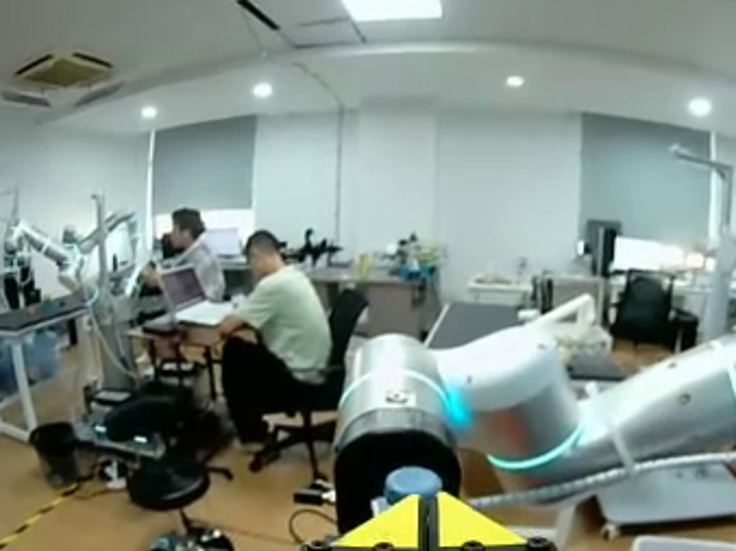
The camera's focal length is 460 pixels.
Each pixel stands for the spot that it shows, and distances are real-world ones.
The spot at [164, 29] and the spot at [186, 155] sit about 3.0 meters from each other.
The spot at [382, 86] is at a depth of 4.2 meters.
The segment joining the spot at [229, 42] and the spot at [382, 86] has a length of 1.6 meters.
